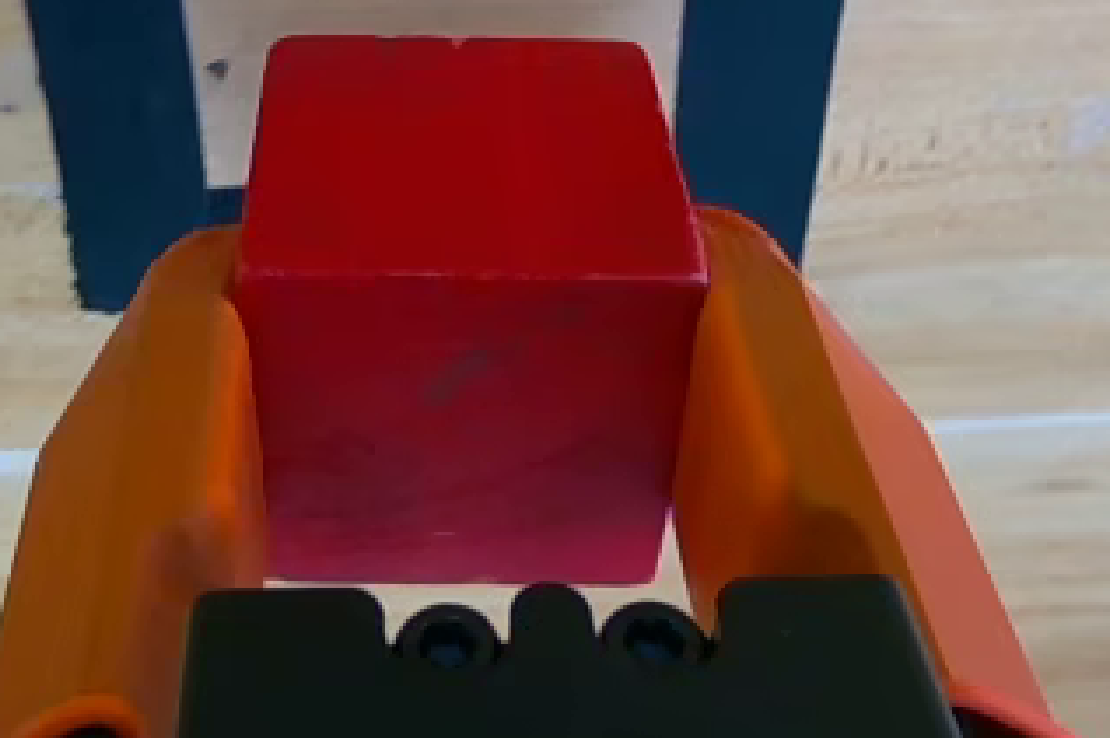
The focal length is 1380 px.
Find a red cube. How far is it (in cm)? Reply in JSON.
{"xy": [470, 278], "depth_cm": 11.4}
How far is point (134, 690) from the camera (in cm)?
8.7
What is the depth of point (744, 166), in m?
0.183
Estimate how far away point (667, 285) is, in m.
0.114
